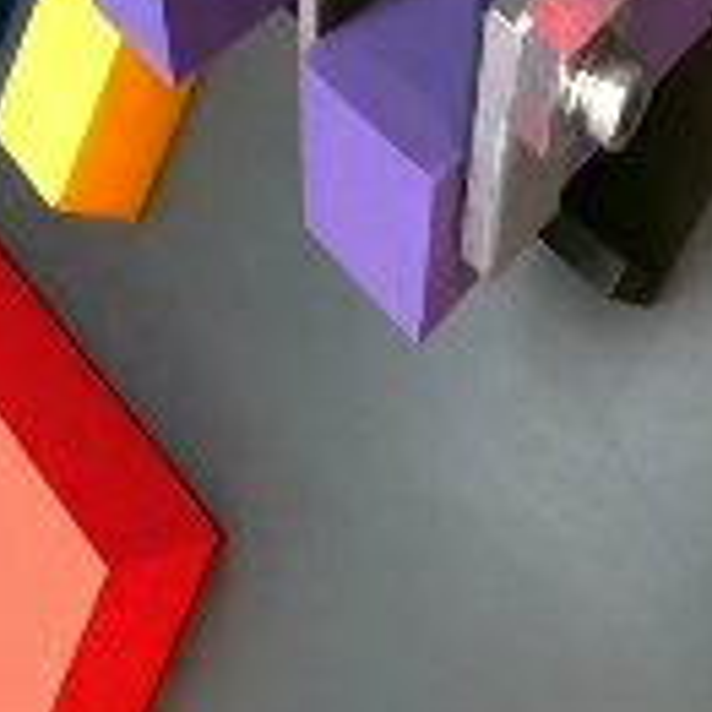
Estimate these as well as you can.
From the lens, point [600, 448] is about 0.223 m away.
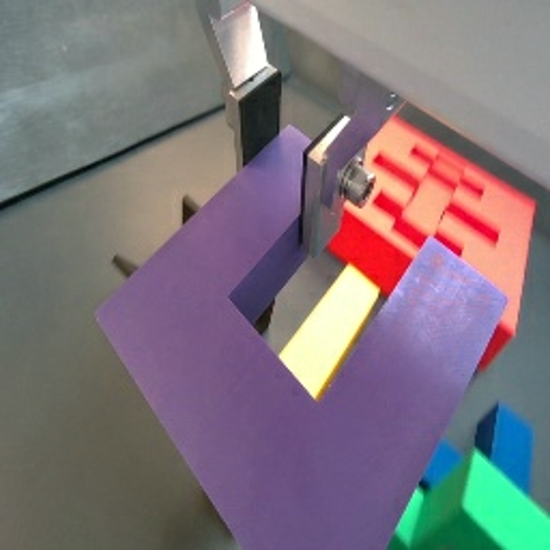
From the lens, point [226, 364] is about 0.113 m away.
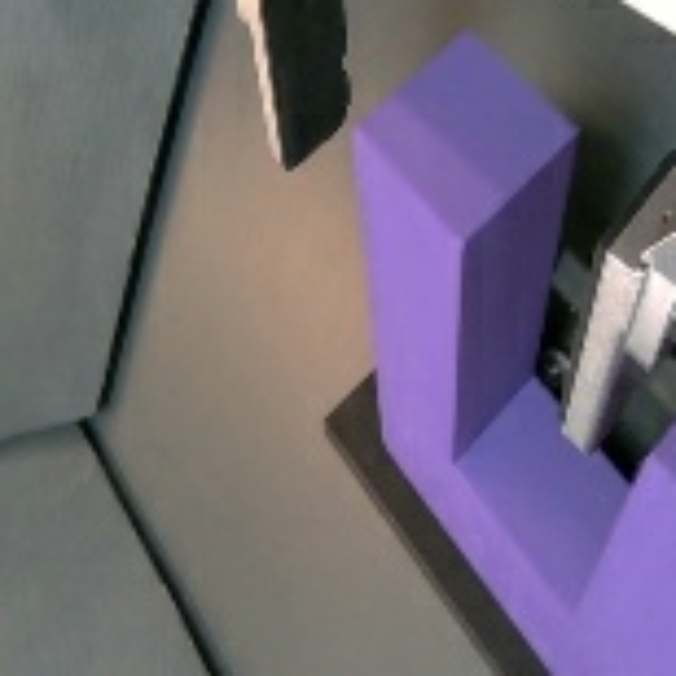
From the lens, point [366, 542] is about 0.264 m away.
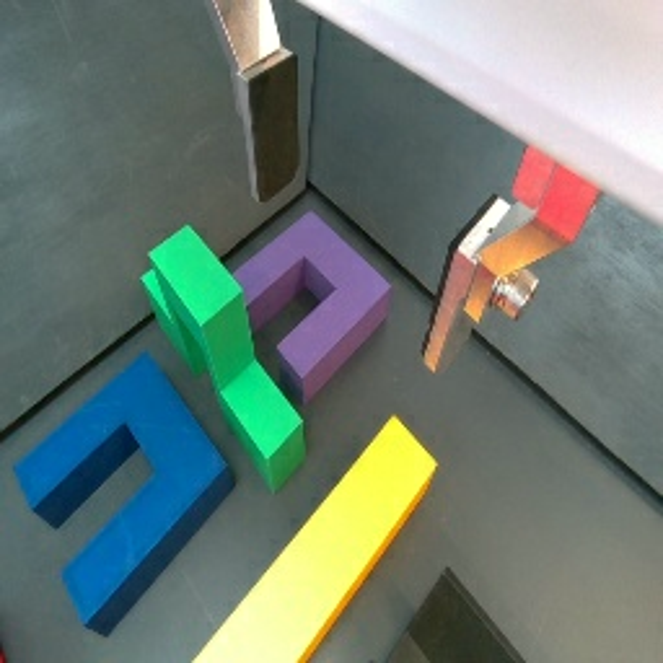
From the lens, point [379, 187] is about 0.391 m away.
